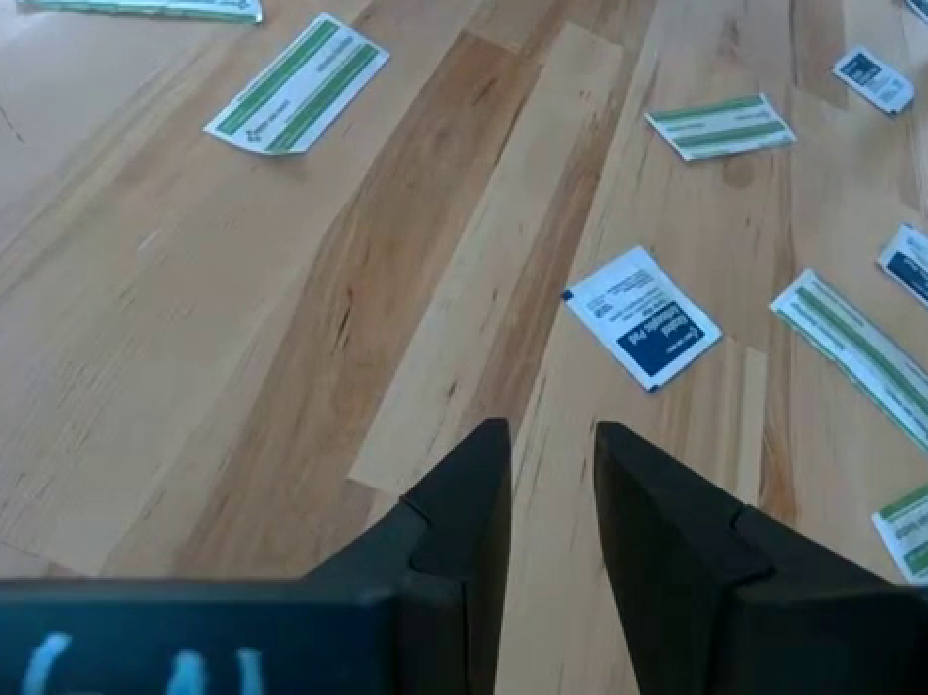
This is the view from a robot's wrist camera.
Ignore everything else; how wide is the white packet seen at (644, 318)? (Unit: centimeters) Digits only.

5.1

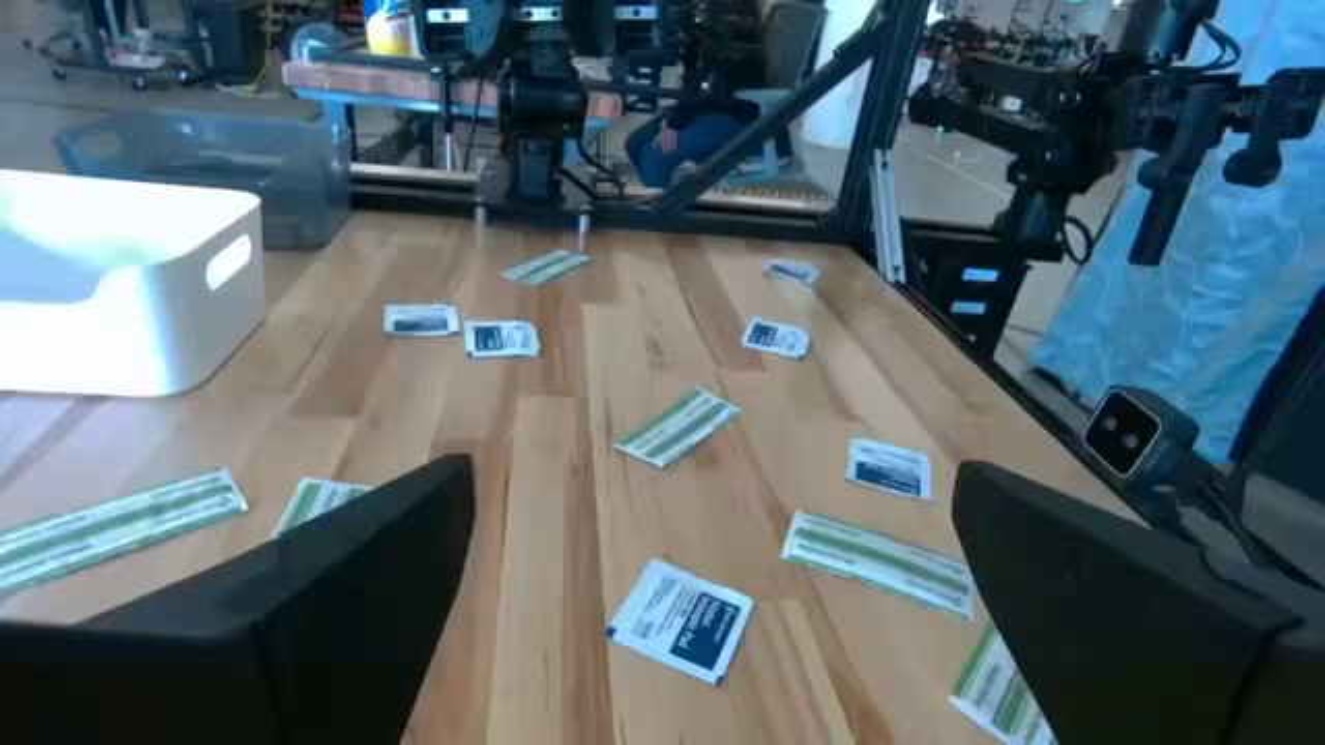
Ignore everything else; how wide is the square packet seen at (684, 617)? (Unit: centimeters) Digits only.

5.2

